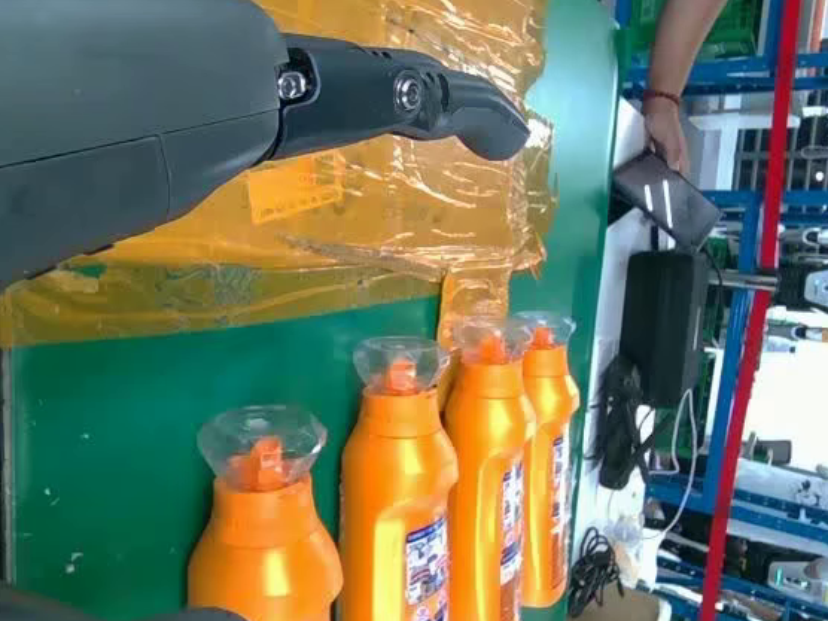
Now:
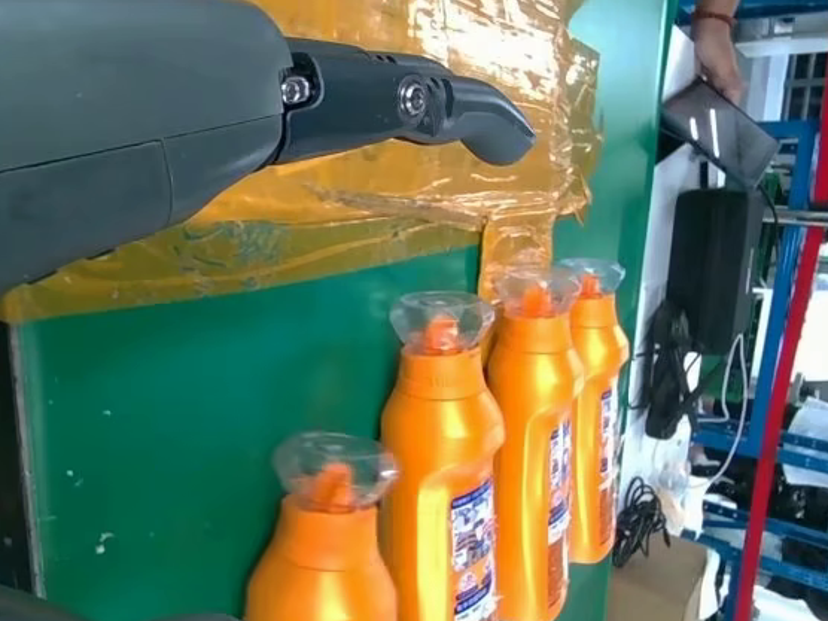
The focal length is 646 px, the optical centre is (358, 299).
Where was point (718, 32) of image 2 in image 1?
[666, 109]
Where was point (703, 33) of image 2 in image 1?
[652, 110]
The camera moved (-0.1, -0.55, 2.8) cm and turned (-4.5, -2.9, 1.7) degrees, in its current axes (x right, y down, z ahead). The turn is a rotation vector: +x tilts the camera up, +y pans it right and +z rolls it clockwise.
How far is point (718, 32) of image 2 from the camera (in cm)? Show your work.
Match in image 1: (666, 109)
Lens distortion: small
Without the rotation = (666, 109) rotated by (4.5, 2.9, -1.7) degrees = (710, 36)
Shift in x = 710 - 718 = -8 px, too small to triangulate
Depth by eye: about 89.1 cm
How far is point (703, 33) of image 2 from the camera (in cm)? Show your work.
Match in image 1: (652, 110)
Lens distortion: small
Without the rotation = (652, 110) rotated by (4.5, 2.9, -1.7) degrees = (694, 38)
Shift in x = 694 - 703 = -9 px, too small to triangulate
Depth by eye: about 89.1 cm
